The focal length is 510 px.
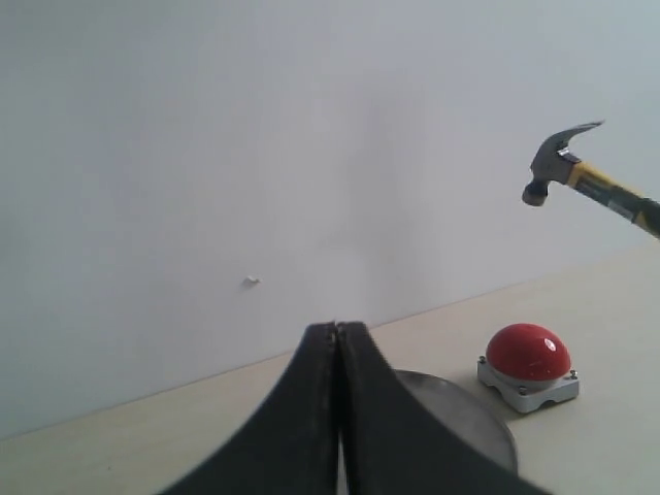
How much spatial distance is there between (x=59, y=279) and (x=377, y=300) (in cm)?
42.2

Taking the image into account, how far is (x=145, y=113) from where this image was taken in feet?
1.882

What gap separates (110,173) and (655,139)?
851 millimetres

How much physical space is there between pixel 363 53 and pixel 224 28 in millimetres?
175

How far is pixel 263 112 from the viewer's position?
618 millimetres

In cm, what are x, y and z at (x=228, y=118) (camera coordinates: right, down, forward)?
(-11.9, -12.7, 60.6)

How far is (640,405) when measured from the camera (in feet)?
1.818

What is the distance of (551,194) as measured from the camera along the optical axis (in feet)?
2.682

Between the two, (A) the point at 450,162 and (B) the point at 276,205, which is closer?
(B) the point at 276,205

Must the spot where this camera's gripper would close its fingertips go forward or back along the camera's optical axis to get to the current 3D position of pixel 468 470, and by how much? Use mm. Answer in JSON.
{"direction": "back", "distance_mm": 58}

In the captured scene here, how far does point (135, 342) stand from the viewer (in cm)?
64.5

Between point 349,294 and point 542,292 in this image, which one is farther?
point 542,292

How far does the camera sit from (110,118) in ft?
1.844

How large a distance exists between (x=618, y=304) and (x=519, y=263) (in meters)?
0.150

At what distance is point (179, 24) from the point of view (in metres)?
0.559

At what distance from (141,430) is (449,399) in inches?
14.30

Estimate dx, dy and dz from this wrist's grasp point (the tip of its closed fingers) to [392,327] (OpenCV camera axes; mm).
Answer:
(95, 122, 643)

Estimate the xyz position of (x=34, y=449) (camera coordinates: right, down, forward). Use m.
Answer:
(-0.344, 0.263, 0.600)

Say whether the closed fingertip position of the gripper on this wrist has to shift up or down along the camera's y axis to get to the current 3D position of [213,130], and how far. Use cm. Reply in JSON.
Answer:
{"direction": "up", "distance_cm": 14.4}

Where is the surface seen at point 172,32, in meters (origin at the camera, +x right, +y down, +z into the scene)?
(-0.170, -0.210, 0.559)

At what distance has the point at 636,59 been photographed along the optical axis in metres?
0.800

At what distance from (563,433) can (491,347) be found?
0.370ft

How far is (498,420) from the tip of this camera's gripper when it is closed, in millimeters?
489

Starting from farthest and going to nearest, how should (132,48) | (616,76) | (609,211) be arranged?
(609,211), (616,76), (132,48)

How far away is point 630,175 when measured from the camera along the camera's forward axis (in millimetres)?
867

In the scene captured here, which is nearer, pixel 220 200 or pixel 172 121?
pixel 172 121

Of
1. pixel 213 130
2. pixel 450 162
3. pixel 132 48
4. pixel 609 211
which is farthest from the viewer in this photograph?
pixel 609 211
